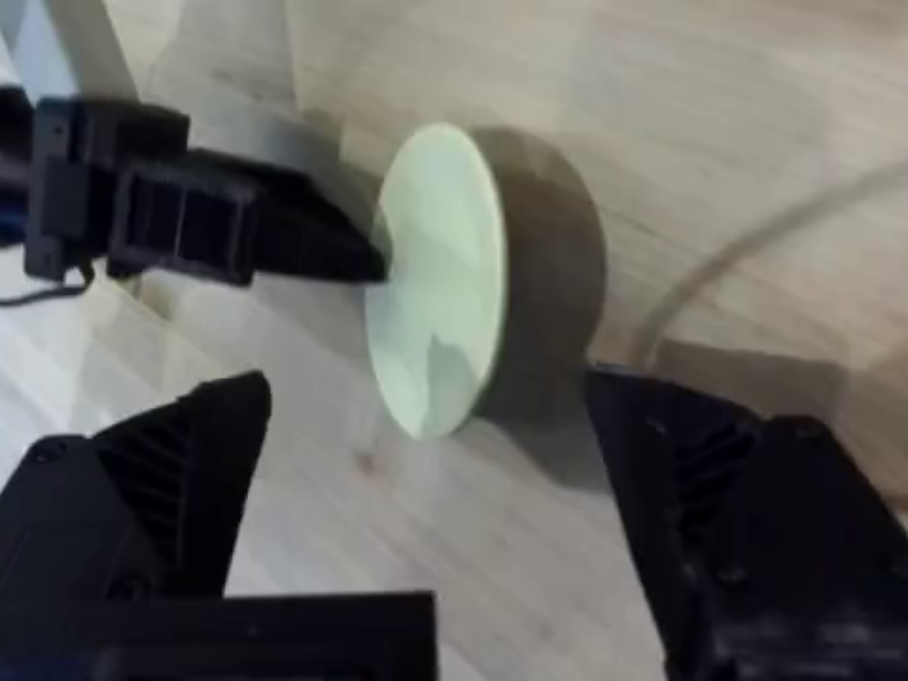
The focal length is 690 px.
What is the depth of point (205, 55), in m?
0.364
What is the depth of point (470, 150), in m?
0.228
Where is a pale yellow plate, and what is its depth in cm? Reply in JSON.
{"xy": [437, 309], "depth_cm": 25.8}
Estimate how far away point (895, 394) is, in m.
0.197
